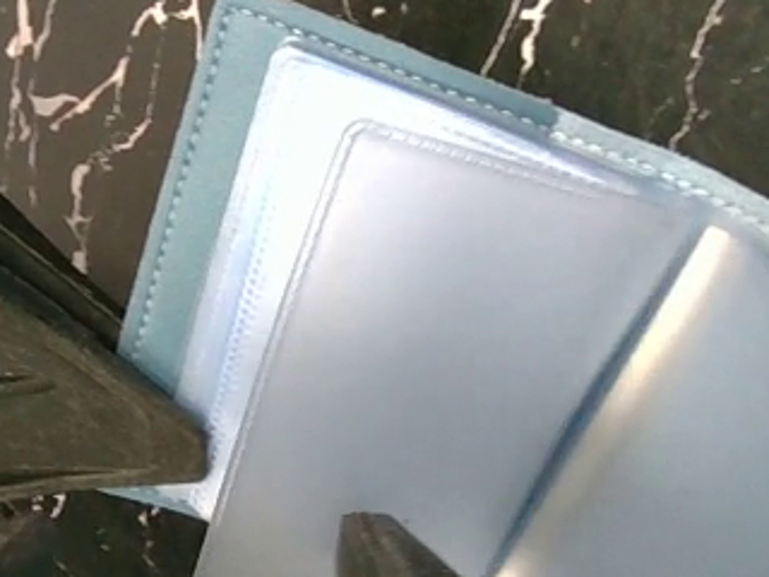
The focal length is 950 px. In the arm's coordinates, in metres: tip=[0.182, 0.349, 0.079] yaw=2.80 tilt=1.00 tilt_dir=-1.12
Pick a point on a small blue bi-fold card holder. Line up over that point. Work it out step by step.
Small blue bi-fold card holder: pixel (712, 445)
Spot straight below the gripper: (245, 511)
Gap right in the image ≈ 0.060 m
Gap up in the image ≈ 0.018 m
Image right, in the arm's axes = (cos(yaw), sin(yaw)) = (cos(2.80), sin(2.80)) = (-0.942, 0.335)
Image up, in the arm's axes = (-sin(yaw), cos(yaw)) = (-0.335, -0.942)
Move = gap right × image right + gap up × image up = 0.060 × (-0.942, 0.335) + 0.018 × (-0.335, -0.942) = (-0.063, 0.003) m
New position = tip + move = (0.182, 0.349) + (-0.063, 0.003) = (0.119, 0.352) m
Distance to move = √((-0.063)² + 0.003²) = 0.063 m
Lined up before the move (within 0.02 m)? 0.063 ≥ 0.02, so no
